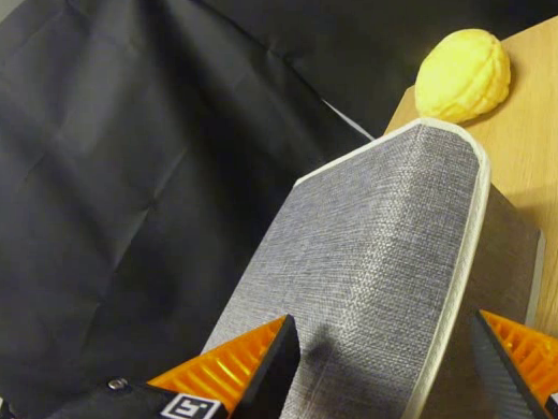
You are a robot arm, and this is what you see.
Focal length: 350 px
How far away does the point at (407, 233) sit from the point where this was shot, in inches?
About 6.4 in.

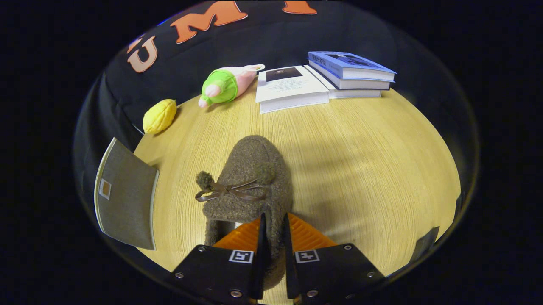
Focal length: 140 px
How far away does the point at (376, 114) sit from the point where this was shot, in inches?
About 9.3 in.

